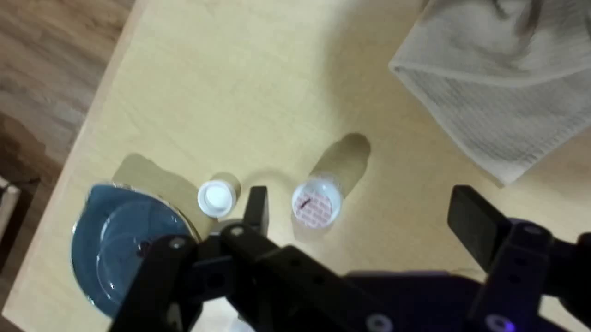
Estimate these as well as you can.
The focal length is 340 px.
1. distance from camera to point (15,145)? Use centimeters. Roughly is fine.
145 cm
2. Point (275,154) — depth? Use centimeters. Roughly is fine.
41 cm
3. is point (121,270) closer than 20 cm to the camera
no
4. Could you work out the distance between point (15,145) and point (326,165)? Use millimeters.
1628 mm
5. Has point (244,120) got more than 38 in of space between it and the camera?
no
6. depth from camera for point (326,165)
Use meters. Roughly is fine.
0.40 m
